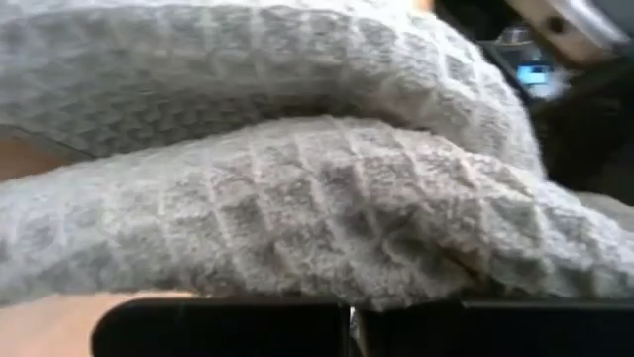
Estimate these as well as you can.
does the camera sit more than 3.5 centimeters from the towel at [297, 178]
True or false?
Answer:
true
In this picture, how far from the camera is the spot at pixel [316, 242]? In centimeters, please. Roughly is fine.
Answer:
~6 centimeters
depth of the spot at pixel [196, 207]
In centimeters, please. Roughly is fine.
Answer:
~6 centimeters
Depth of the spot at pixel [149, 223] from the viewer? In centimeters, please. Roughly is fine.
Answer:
~6 centimeters
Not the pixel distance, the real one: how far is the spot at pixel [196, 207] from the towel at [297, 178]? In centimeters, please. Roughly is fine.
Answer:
~2 centimeters
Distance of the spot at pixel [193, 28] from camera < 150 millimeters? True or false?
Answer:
true
